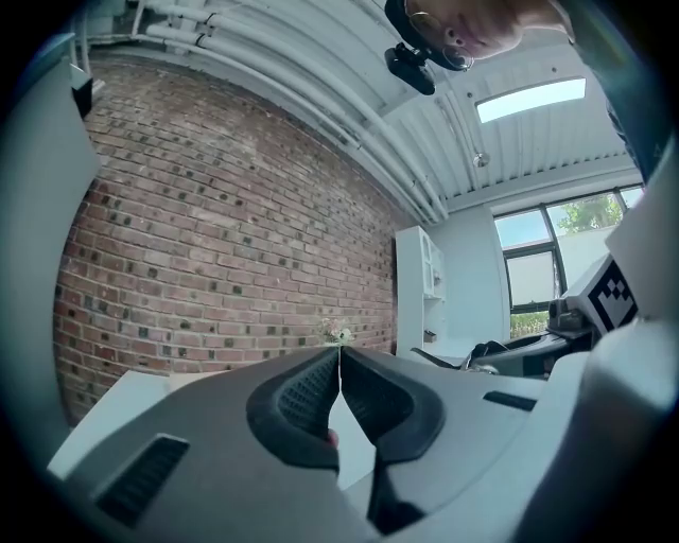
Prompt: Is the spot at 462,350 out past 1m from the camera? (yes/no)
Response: Yes

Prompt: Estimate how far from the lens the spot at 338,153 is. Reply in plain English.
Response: It's roughly 1.35m from the lens.

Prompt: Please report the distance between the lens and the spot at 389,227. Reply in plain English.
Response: Looks like 1.78m.

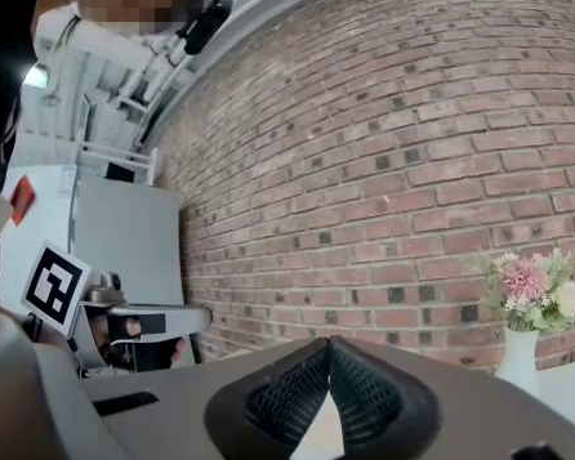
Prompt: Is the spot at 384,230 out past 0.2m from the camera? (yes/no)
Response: Yes

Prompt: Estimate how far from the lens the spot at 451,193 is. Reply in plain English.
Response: It's roughly 0.37m from the lens.

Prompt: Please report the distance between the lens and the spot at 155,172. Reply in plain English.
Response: Looks like 1.54m.

